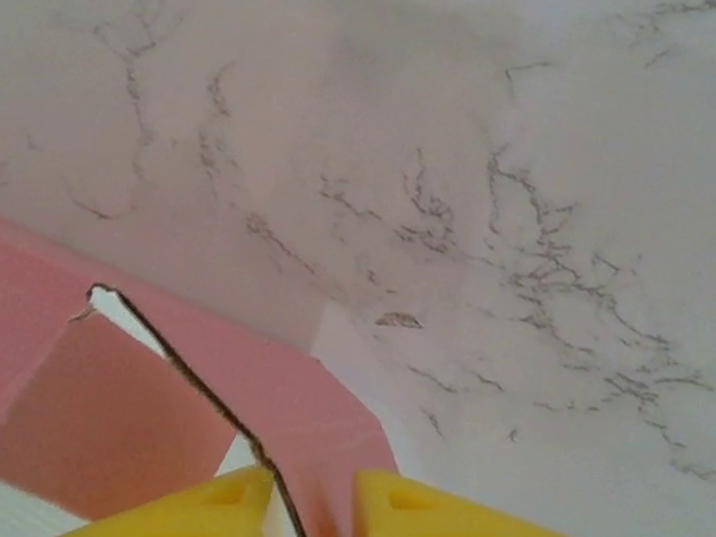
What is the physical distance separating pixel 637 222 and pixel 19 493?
9.24 inches

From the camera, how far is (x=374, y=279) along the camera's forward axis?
205 mm

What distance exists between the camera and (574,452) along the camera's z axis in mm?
192

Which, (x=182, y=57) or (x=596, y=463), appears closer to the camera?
(x=596, y=463)

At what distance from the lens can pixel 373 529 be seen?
72 millimetres

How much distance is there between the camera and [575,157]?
0.641 feet

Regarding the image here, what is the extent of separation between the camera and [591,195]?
7.64 inches

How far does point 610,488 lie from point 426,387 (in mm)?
60

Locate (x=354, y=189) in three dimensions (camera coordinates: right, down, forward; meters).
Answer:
(-0.002, -0.026, 0.208)

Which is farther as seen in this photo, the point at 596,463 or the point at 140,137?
the point at 140,137

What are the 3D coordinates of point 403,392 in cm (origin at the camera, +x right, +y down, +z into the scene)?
(1.4, 3.9, 20.2)

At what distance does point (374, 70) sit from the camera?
0.209 metres

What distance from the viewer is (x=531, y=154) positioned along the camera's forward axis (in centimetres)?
19.8

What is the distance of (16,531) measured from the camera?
0.226m

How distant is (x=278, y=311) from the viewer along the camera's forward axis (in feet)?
0.692

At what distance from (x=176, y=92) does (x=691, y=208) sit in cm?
17.3

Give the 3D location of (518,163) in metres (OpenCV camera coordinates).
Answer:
(0.050, -0.033, 0.199)

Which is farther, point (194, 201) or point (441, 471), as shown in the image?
point (194, 201)

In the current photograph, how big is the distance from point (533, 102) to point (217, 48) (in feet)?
0.363

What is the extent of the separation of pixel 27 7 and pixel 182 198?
0.349 ft

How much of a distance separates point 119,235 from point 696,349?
19.2cm
